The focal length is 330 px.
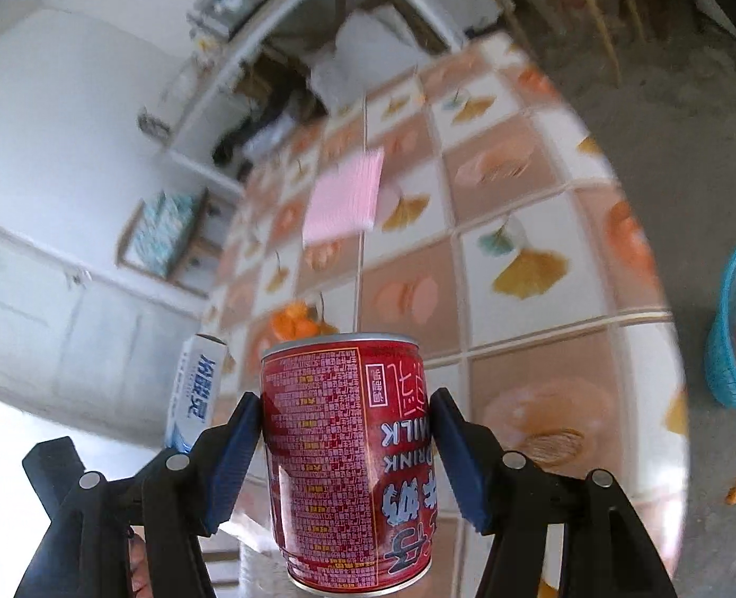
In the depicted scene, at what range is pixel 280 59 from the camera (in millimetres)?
1678

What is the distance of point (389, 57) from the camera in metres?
1.15

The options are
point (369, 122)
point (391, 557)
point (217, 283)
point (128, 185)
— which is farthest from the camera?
point (128, 185)

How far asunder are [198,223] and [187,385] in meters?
1.30

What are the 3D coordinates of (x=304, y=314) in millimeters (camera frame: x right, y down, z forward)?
(-61, 15, 315)

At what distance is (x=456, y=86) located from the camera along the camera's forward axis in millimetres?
314

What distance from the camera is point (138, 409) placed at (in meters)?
1.45

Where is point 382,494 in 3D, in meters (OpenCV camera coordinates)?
(0.005, 0.056, 0.082)

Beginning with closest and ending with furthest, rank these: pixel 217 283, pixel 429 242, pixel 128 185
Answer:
pixel 429 242
pixel 217 283
pixel 128 185

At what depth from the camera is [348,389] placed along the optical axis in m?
0.09

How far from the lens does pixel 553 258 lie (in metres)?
0.18

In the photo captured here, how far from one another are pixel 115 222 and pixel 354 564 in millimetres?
1958

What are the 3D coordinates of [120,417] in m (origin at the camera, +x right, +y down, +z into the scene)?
(-1.374, 0.647, 1.344)

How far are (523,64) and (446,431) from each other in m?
0.37

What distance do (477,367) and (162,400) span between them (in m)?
1.96

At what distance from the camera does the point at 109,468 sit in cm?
107.3

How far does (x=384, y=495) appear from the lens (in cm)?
8.2

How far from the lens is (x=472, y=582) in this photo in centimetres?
12.3

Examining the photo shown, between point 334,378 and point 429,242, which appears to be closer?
point 334,378

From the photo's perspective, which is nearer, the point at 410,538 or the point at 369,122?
the point at 410,538

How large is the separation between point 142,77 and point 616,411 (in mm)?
2732

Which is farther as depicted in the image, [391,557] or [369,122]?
[369,122]

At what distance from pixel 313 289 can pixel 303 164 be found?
277 mm
